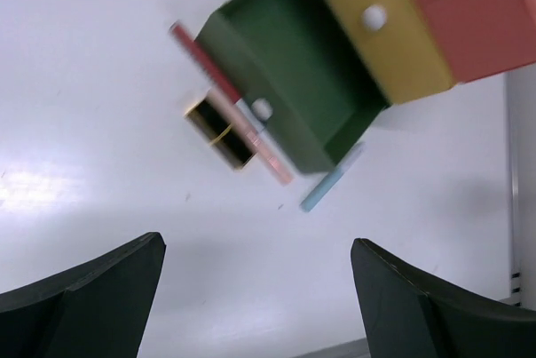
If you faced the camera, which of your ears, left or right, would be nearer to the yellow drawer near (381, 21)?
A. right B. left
B.

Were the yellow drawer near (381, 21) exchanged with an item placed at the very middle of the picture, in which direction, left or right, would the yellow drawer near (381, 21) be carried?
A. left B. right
A.

